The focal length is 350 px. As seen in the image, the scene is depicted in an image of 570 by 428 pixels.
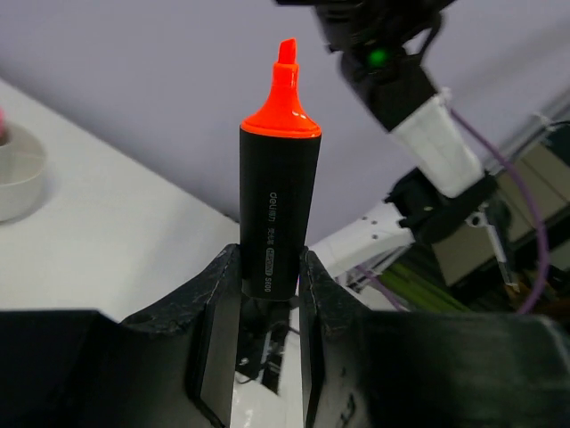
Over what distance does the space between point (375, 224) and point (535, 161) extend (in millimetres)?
3232

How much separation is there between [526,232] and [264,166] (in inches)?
138.93

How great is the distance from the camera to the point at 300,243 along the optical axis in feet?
0.450

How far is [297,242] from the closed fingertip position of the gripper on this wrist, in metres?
0.019

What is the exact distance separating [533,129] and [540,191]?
279.9 centimetres

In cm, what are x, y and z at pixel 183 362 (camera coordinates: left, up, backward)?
(1.9, -2.7, -6.4)

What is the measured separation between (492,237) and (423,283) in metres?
2.560

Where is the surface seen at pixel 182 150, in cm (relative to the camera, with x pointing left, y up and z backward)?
(22.9, 14.9, -77.8)

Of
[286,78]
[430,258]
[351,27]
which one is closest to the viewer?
[286,78]

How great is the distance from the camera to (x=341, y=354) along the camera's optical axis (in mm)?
47

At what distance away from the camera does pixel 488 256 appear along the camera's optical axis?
10.100ft

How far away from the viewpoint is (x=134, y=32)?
0.655m

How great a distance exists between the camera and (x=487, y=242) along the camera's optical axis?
124.45 inches

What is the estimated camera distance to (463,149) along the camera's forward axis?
15.28 inches

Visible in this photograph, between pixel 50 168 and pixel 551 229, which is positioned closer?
pixel 50 168

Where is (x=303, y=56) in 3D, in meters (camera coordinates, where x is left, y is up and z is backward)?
(-0.034, 0.297, -0.644)

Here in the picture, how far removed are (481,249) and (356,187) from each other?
292.9 centimetres

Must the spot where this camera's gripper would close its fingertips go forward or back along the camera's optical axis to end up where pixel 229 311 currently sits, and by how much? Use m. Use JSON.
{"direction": "back", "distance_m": 0.036}

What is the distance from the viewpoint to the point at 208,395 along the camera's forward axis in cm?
8.6

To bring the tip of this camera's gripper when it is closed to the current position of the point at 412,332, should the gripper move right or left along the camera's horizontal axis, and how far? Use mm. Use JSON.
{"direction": "right", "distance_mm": 18}

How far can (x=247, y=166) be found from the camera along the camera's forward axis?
120mm

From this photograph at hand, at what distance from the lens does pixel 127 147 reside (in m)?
0.788

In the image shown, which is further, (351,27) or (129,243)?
(129,243)

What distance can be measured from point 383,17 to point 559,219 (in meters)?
3.238

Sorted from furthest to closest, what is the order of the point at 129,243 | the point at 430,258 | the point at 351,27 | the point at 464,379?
the point at 430,258 → the point at 129,243 → the point at 351,27 → the point at 464,379

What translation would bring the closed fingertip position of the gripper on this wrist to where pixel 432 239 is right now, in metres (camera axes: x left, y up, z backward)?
(-0.211, -0.014, -0.336)

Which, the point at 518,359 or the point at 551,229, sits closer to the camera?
the point at 518,359
